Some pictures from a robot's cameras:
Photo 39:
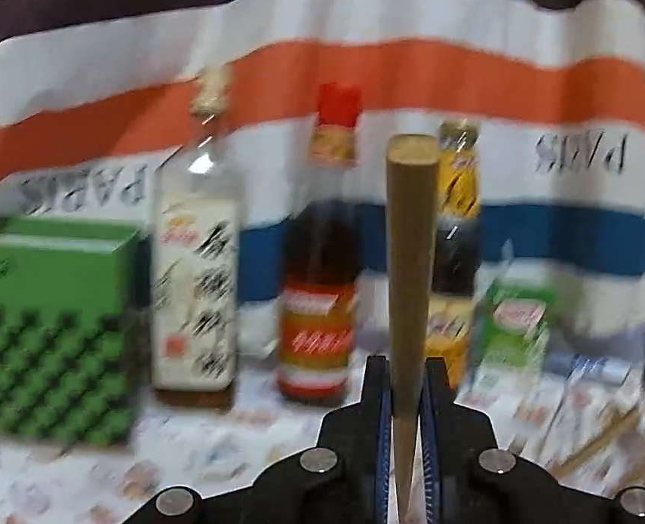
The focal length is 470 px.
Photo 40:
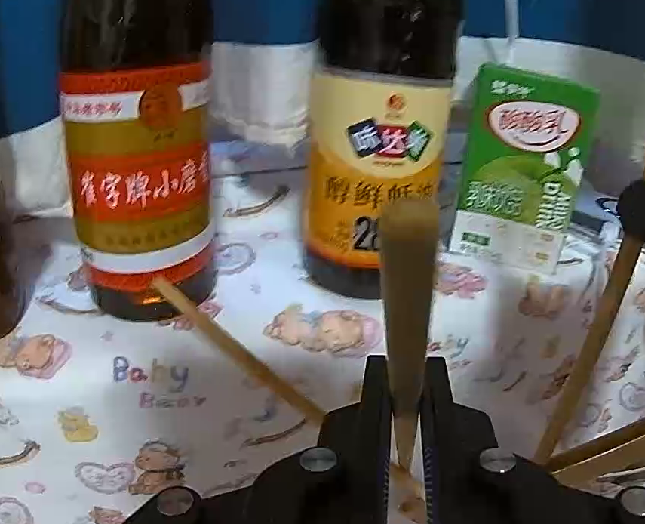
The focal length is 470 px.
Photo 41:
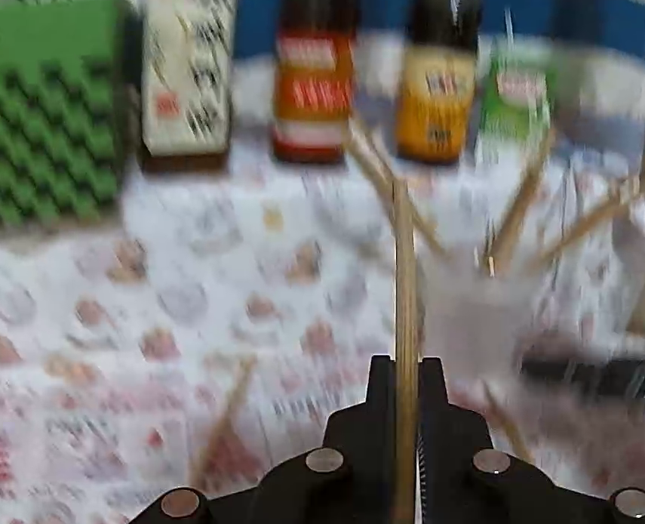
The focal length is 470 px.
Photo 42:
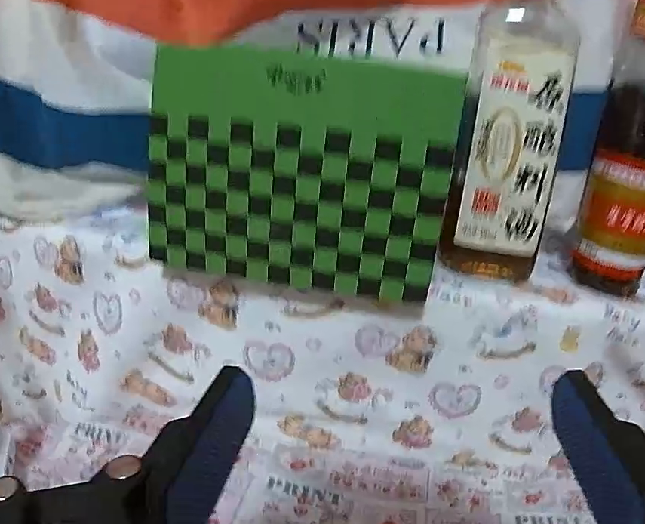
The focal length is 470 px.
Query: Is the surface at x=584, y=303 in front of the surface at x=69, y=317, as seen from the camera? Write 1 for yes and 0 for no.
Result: 1
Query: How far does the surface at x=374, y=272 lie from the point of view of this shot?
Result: about 10.2 inches
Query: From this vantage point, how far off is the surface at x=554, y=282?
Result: about 12.0 inches
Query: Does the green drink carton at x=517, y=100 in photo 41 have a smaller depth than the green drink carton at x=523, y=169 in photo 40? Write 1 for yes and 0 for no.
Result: 0
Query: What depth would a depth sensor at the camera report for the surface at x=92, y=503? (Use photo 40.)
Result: about 7.3 inches
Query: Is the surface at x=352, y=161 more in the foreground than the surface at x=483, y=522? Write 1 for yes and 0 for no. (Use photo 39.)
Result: 0
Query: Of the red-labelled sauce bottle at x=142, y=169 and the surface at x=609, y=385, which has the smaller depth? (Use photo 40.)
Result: the red-labelled sauce bottle at x=142, y=169
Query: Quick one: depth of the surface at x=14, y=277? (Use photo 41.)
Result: about 10.8 inches
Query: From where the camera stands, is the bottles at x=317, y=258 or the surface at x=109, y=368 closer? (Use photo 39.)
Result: the surface at x=109, y=368
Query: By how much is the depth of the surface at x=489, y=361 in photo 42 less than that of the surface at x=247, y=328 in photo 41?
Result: 2.7 inches
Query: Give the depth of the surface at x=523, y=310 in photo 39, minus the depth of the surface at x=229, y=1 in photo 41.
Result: 5.0 inches
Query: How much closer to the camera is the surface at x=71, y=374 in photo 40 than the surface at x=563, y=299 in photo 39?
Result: 9.8 inches
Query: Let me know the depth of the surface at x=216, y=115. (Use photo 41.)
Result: about 12.1 inches
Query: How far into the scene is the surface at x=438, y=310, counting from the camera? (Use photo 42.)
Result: about 11.2 inches
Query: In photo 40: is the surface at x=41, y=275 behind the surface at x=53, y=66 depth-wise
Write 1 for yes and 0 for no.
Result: 1
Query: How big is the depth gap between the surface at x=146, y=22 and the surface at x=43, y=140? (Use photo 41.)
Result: about 1.4 inches
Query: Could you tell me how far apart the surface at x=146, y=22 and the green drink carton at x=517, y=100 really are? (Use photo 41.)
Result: about 12.5 inches
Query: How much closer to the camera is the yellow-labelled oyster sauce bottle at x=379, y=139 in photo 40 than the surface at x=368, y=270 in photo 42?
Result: 3.4 inches
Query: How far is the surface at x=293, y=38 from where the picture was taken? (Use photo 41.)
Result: about 12.1 inches
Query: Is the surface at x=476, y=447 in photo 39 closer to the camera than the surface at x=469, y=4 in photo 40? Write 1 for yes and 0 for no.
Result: 1
